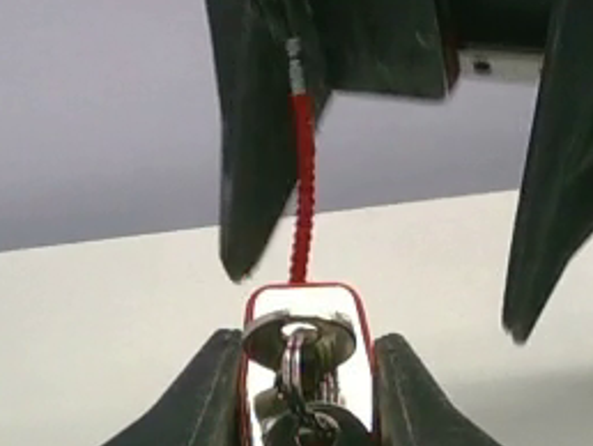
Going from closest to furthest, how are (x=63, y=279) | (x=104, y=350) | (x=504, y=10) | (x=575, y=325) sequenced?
(x=504, y=10) → (x=575, y=325) → (x=104, y=350) → (x=63, y=279)

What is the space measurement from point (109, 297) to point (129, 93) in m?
0.174

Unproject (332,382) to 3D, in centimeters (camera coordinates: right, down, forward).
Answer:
(0.5, 2.1, 11.7)

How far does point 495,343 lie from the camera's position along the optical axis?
55.1 centimetres

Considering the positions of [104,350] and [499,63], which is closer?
[499,63]

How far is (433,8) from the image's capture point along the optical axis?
24.5 centimetres

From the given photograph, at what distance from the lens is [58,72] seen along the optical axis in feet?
2.418

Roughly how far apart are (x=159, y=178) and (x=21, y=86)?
0.136 meters

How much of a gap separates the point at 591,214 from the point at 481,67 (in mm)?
63

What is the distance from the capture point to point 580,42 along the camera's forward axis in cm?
19.5

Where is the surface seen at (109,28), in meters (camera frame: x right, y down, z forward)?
(-0.147, -0.153, 0.713)

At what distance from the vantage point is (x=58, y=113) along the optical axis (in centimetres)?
75.8

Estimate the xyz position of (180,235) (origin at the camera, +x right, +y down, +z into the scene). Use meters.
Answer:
(-0.095, 0.011, 0.741)

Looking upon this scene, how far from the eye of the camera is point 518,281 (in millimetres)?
204

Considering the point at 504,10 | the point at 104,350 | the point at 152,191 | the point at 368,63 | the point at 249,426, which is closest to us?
the point at 249,426

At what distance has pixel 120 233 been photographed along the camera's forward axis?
0.817 meters

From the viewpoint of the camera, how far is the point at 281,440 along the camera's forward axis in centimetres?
11.2

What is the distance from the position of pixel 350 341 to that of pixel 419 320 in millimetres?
469

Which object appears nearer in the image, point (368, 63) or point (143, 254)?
point (368, 63)

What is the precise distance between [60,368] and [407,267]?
25.1 cm

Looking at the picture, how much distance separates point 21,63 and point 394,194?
327 millimetres

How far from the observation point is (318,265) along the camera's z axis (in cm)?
66.0
